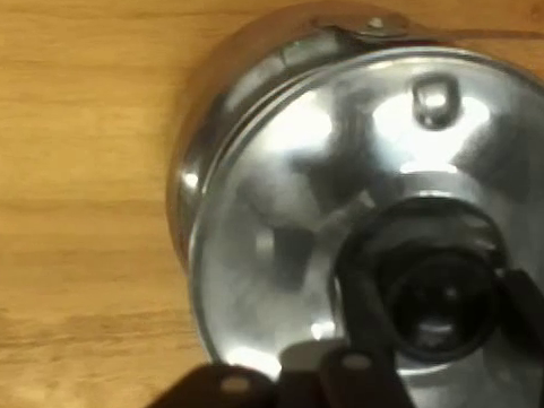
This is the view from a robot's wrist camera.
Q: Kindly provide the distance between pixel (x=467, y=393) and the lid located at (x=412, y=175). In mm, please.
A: about 50 mm
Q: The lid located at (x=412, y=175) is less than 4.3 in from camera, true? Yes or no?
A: no
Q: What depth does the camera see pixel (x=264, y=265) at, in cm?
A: about 17.1 cm
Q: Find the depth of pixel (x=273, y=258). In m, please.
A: about 0.171 m
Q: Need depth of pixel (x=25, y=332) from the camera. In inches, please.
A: about 12.7 in
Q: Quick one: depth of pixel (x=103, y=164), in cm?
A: about 30.3 cm
